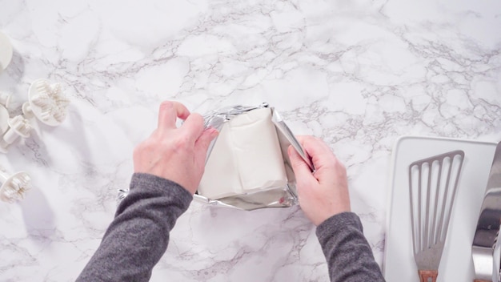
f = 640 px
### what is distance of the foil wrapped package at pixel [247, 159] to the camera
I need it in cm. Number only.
89.1

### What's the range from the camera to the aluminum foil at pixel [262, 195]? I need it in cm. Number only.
92.2

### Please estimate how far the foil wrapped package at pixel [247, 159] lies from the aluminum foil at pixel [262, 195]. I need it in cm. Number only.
6.5

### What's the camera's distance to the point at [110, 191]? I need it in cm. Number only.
97.8

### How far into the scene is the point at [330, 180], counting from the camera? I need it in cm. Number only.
88.3

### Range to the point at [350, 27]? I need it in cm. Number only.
99.6

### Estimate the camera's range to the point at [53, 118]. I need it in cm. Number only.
95.3

